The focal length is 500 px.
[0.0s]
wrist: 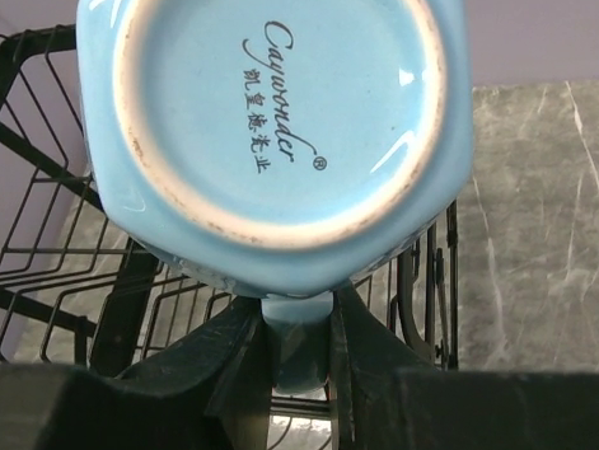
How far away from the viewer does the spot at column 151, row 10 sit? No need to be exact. 8 cm
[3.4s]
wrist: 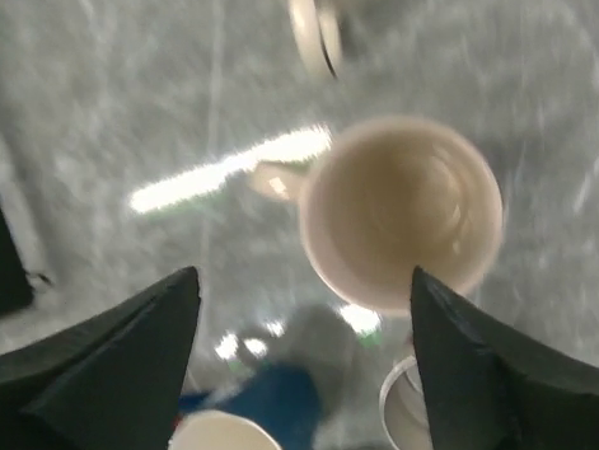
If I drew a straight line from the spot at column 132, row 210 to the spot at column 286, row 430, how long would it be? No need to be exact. 23 cm
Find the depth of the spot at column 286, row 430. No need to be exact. 31 cm
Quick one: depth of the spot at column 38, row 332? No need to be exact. 48 cm
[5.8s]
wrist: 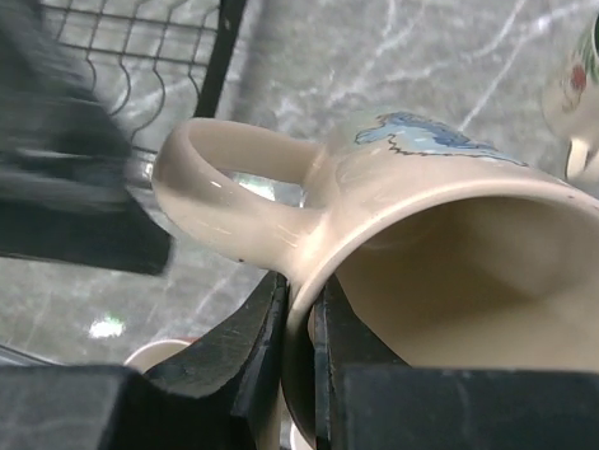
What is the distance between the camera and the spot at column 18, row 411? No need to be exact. 3 cm
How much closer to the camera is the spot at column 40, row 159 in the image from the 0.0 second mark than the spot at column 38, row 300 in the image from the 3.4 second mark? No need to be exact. 13 cm
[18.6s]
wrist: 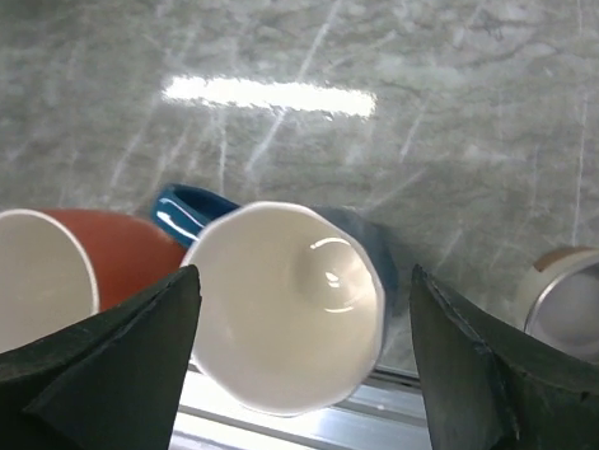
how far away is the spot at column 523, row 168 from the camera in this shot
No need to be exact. 27 cm
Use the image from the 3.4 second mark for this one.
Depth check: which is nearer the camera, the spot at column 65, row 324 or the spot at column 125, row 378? the spot at column 125, row 378
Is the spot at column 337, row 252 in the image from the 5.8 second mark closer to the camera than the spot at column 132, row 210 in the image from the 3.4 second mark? yes
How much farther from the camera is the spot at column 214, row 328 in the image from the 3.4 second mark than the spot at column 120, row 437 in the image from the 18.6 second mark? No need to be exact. 32 cm
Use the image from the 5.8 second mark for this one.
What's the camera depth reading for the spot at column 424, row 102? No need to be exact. 46 cm
